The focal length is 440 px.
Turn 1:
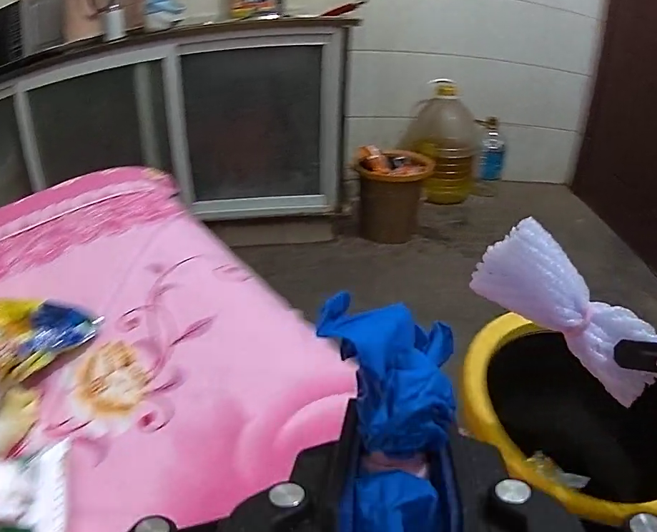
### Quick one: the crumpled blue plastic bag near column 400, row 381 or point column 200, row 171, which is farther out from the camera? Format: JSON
{"value": "point column 200, row 171"}

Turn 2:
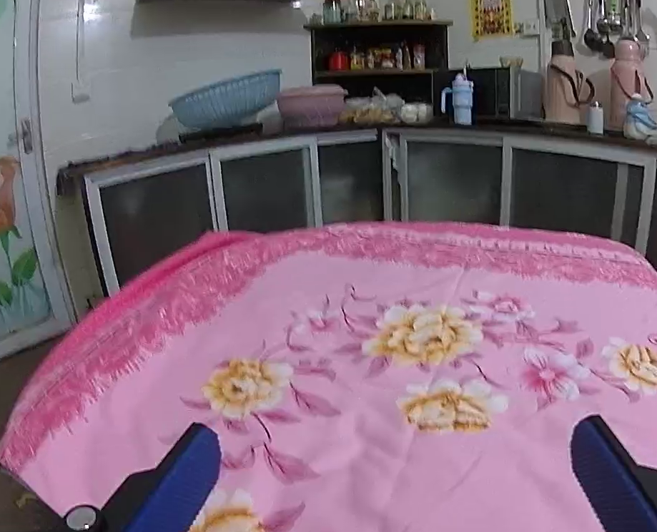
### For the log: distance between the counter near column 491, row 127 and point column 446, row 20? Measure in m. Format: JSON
{"value_m": 1.042}

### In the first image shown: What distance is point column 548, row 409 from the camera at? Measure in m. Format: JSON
{"value_m": 0.474}

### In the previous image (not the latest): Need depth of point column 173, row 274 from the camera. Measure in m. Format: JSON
{"value_m": 0.433}

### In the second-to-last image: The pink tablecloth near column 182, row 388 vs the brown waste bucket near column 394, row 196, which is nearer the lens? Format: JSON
{"value": "pink tablecloth"}

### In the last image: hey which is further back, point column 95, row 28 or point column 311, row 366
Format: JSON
{"value": "point column 95, row 28"}

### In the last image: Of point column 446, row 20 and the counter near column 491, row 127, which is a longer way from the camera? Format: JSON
{"value": "point column 446, row 20"}

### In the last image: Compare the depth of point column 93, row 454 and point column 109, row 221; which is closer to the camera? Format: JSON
{"value": "point column 93, row 454"}

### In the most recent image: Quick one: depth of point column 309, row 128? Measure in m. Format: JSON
{"value_m": 1.920}

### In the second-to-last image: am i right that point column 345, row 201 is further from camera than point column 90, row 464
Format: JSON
{"value": true}

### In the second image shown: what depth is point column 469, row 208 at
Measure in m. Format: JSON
{"value_m": 1.811}

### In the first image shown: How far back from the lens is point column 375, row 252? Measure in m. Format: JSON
{"value_m": 1.451}

